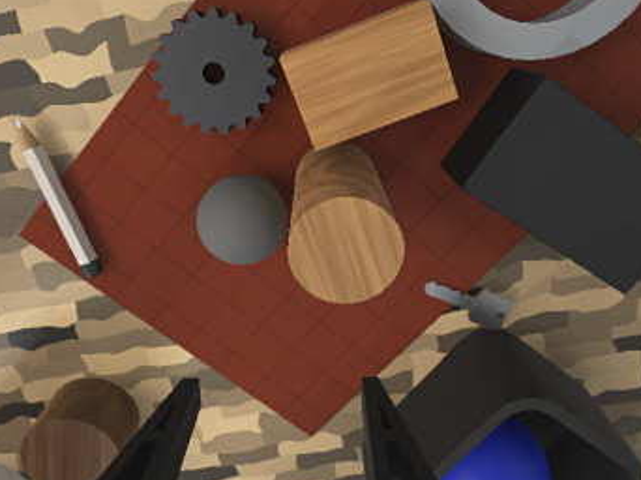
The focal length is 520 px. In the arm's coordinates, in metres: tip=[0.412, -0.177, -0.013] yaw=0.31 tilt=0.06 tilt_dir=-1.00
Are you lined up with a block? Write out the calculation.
Block: at (370, 74)
Where the gripper would land: (291, 265)
Gap right in the image ≈ 0.032 m
Gap up in the image ≈ 0.062 m
Image right, in the arm's axes = (cos(yaw), sin(yaw)) = (cos(0.31), sin(0.31)) = (0.952, 0.305)
Image up, in the arm's axes = (-sin(yaw), cos(yaw)) = (-0.305, 0.952)
Move = gap right × image right + gap up × image up = 0.032 × (0.952, 0.305) + 0.062 × (-0.305, 0.952) = (0.012, 0.069) m
Target = tip + move = (0.412, -0.177) + (0.012, 0.069) = (0.424, -0.108) m
Length of the move = √(0.012² + 0.069²) = 0.070 m
Lined up (within 0.02 m)? 0.070 ≥ 0.02, so no
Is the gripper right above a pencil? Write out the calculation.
Pencil: at (59, 203)
Where the gripper would land: (291, 265)
Gap right in the image ≈ -0.118 m
Gap up in the image ≈ -0.003 m
Image right, in the arm's axes = (cos(yaw), sin(yaw)) = (cos(0.31), sin(0.31)) = (0.952, 0.305)
Image up, in the arm's axes = (-sin(yaw), cos(yaw)) = (-0.305, 0.952)
Move = gap right × image right + gap up × image up = -0.118 × (0.952, 0.305) + (-0.003) × (-0.305, 0.952) = (-0.111, -0.039) m
Target = tip + move = (0.412, -0.177) + (-0.111, -0.039) = (0.301, -0.216) m
Length of the move = √((-0.111)² + (-0.039)²) = 0.118 m
Lined up (within 0.02 m)? 0.118 ≥ 0.02, so no
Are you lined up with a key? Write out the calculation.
Key: at (477, 304)
Where the gripper would land: (291, 265)
Gap right in the image ≈ 0.098 m
Gap up in the image ≈ -0.066 m
Image right, in the arm's axes = (cos(yaw), sin(yaw)) = (cos(0.31), sin(0.31)) = (0.952, 0.305)
Image up, in the arm's axes = (-sin(yaw), cos(yaw)) = (-0.305, 0.952)
Move = gap right × image right + gap up × image up = 0.098 × (0.952, 0.305) + (-0.066) × (-0.305, 0.952) = (0.113, -0.033) m
Target = tip + move = (0.412, -0.177) + (0.113, -0.033) = (0.525, -0.210) m
Length of the move = √(0.113² + (-0.033)²) = 0.118 m
Lined up (within 0.02 m)? 0.118 ≥ 0.02, so no
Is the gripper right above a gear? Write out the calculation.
Gear: at (193, 72)
Where the gripper would land: (291, 265)
Gap right in the image ≈ -0.046 m
Gap up in the image ≈ 0.061 m
Image right, in the arm's axes = (cos(yaw), sin(yaw)) = (cos(0.31), sin(0.31)) = (0.952, 0.305)
Image up, in the arm's axes = (-sin(yaw), cos(yaw)) = (-0.305, 0.952)
Move = gap right × image right + gap up × image up = -0.046 × (0.952, 0.305) + 0.061 × (-0.305, 0.952) = (-0.062, 0.044) m
Target = tip + move = (0.412, -0.177) + (-0.062, 0.044) = (0.350, -0.133) m
Length of the move = √((-0.062)² + 0.044²) = 0.076 m
Lined up (within 0.02 m)? 0.076 ≥ 0.02, so no
